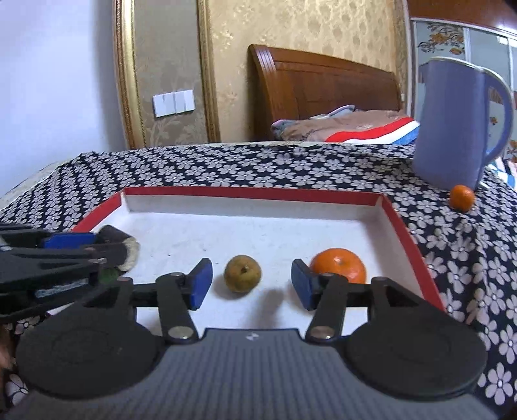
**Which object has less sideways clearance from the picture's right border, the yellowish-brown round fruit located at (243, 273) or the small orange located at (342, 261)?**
the small orange

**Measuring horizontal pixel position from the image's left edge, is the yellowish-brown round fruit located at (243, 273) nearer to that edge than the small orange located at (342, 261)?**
yes

